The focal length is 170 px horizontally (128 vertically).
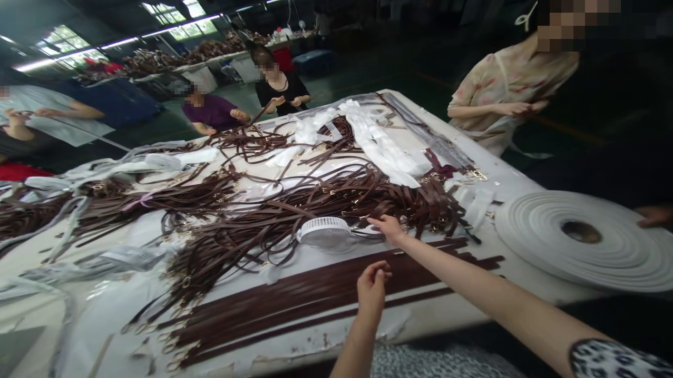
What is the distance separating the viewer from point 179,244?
0.835 meters

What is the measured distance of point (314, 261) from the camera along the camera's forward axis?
0.655 m

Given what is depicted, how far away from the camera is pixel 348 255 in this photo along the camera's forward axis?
2.099 feet

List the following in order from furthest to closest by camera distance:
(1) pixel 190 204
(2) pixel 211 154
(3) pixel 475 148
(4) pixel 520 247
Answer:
(2) pixel 211 154 > (1) pixel 190 204 > (3) pixel 475 148 > (4) pixel 520 247

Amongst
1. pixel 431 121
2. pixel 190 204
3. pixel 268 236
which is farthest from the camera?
pixel 431 121

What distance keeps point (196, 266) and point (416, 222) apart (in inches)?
36.03

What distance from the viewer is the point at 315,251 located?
671mm

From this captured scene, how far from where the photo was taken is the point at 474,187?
0.689m

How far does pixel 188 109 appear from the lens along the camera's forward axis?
5.890 ft

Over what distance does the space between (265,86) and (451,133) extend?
169.4 cm

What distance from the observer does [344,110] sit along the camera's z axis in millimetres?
1438

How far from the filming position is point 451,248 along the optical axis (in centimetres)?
57.3

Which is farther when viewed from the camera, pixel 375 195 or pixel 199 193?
pixel 199 193

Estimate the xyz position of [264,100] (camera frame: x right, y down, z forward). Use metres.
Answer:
(-0.709, -1.167, 1.682)

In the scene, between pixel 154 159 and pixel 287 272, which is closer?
pixel 287 272

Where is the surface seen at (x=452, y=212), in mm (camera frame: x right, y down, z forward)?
(405, 110, 563)

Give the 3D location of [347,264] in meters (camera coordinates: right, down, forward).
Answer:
(0.043, 0.384, 0.627)

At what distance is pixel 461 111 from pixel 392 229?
3.685 ft

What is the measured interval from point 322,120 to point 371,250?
126.5 cm

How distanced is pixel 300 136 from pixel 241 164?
50.6 cm

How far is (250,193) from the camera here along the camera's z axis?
989mm

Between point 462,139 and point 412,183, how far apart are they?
55.5 cm

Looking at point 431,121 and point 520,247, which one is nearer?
point 520,247
